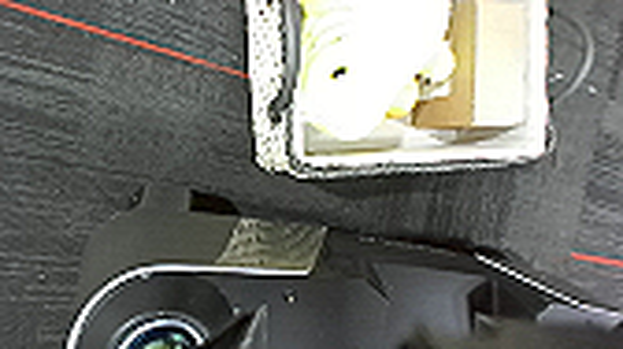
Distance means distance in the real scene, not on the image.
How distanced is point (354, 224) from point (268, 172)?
0.18 m

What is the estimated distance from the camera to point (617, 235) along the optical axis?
2.877 ft

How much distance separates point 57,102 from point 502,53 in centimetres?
59.0

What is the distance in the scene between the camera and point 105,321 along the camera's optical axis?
0.21 metres

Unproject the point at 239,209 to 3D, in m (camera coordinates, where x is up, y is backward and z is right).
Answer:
(-0.039, -0.505, -0.103)

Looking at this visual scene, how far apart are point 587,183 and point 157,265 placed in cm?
98.4

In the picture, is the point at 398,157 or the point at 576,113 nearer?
the point at 398,157

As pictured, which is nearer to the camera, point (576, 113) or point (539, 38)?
point (539, 38)

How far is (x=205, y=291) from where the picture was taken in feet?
0.77

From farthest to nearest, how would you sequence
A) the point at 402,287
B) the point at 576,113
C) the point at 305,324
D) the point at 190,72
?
the point at 576,113 > the point at 190,72 > the point at 402,287 > the point at 305,324

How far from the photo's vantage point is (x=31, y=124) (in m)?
0.40

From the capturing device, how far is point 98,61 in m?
0.42

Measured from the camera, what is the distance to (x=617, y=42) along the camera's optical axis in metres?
0.80

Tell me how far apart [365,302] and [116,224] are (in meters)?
0.22

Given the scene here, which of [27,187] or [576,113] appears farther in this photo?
[576,113]

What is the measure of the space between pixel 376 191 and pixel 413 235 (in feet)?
0.40

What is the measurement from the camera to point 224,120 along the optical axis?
1.583 ft

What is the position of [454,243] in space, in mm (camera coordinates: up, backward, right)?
(-120, -669, 297)

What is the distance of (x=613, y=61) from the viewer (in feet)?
2.62

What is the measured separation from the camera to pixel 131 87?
1.433 feet

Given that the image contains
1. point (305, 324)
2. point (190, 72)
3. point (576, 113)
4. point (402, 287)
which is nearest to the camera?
point (305, 324)

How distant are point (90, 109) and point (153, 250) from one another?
0.28m

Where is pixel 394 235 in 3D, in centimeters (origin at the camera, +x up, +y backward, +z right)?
(-9.6, -61.5, 16.3)
